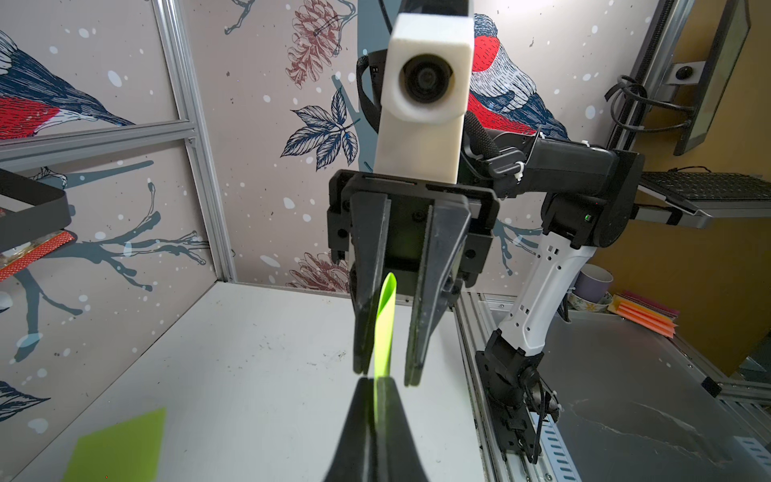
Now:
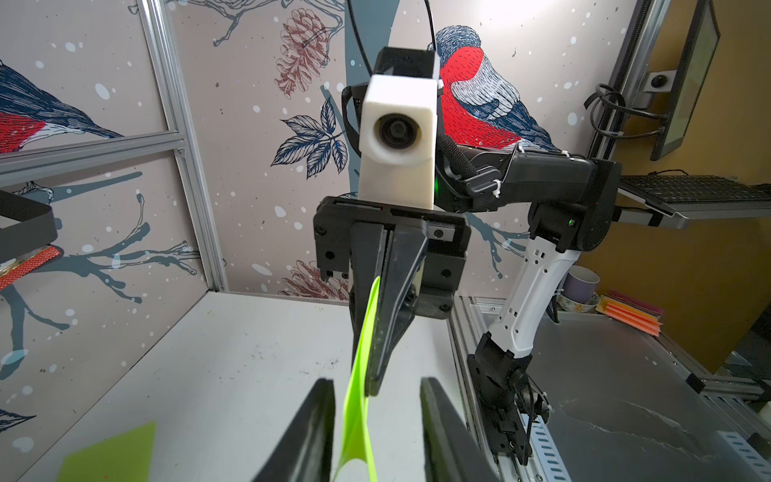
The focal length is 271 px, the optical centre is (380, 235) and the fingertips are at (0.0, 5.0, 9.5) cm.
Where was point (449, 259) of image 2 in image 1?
[474, 237]
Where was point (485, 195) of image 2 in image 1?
[507, 178]
